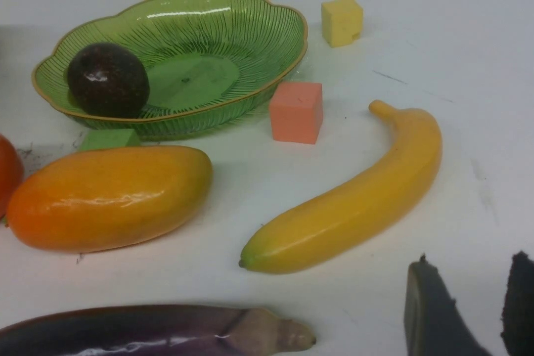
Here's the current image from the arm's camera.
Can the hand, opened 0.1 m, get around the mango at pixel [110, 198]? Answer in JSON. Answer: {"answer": true}
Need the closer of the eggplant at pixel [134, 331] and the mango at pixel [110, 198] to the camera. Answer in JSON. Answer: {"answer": "eggplant"}
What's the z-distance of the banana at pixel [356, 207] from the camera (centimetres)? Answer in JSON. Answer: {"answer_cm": 26.2}
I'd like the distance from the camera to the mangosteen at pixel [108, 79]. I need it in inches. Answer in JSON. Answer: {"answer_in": 14.0}
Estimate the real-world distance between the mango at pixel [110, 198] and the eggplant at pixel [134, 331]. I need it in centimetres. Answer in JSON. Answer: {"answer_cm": 8.4}
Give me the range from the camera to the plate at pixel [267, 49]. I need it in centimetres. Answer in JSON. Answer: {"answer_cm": 45.4}
